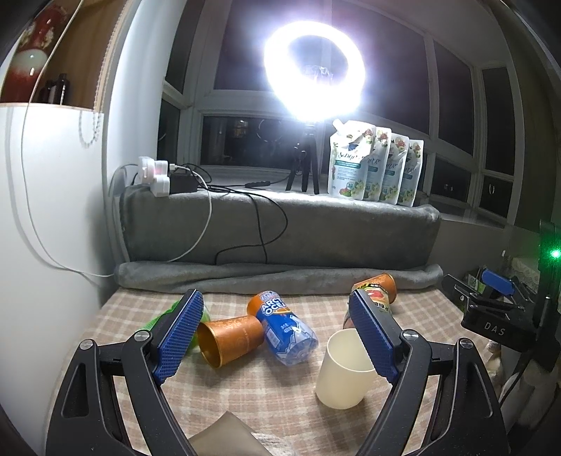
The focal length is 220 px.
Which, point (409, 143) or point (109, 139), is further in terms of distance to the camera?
point (409, 143)

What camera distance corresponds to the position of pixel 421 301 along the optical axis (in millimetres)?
433

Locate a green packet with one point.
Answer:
(154, 322)

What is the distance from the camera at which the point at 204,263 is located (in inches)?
18.04

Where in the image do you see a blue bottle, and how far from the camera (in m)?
[282,328], 0.281 m

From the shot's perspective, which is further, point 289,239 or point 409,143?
point 409,143

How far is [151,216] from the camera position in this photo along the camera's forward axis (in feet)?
1.338

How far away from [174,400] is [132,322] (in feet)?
0.592

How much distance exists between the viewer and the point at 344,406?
0.648 feet

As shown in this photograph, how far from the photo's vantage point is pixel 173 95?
711mm

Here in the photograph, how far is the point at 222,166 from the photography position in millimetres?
1138

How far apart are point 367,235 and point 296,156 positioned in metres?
0.250

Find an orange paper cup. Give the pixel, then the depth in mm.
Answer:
(230, 339), 254 mm

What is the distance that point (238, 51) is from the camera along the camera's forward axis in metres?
0.889

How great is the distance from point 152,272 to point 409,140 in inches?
30.34

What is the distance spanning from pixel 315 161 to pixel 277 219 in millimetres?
194

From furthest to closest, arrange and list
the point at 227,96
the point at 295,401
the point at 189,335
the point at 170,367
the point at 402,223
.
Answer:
the point at 227,96 > the point at 402,223 > the point at 295,401 > the point at 189,335 > the point at 170,367

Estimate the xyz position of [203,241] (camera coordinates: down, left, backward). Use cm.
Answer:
(1.8, 15.6, -44.0)

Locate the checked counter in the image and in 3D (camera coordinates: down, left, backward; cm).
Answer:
(245, 393), at (21.1, 4.1, -22.5)

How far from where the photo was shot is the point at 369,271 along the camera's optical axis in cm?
47.1

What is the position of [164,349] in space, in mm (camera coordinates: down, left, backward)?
(46, 45, -69)
